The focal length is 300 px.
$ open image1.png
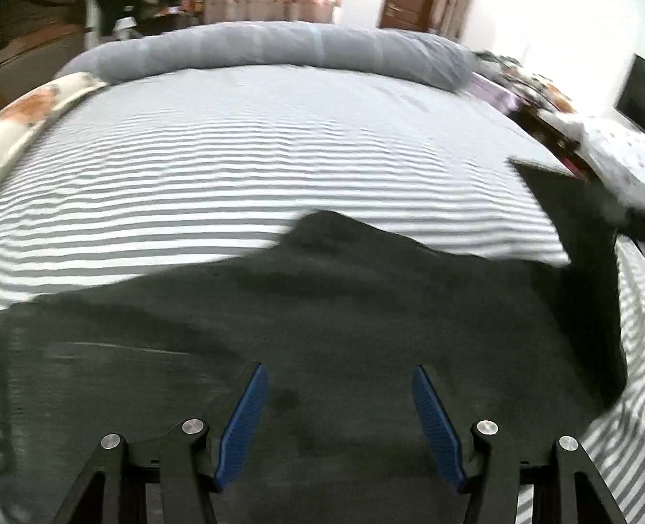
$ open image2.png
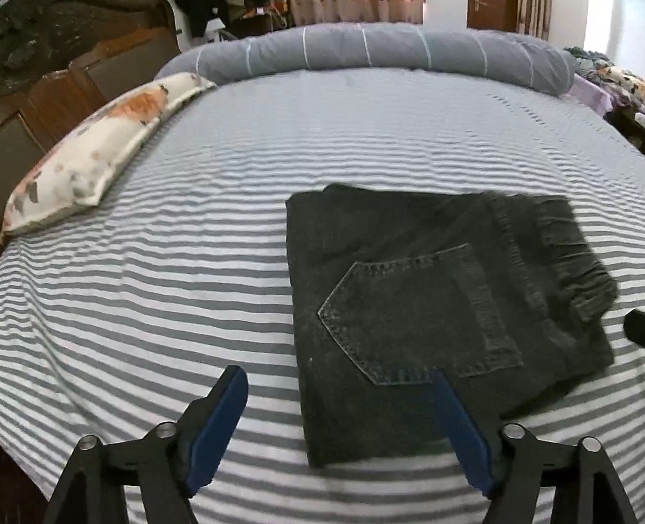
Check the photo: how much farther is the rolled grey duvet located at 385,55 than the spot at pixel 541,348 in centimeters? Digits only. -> 55.6
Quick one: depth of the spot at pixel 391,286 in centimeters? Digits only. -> 21.3
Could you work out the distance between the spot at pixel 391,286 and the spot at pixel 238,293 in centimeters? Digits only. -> 12.5
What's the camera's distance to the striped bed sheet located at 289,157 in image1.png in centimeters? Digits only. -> 33.9
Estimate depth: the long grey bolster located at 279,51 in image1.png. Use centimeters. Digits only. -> 72.5
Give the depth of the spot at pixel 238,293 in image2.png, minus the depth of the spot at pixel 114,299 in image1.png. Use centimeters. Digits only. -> 7.9
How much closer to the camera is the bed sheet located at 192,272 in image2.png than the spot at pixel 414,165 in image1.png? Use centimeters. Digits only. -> 11.3
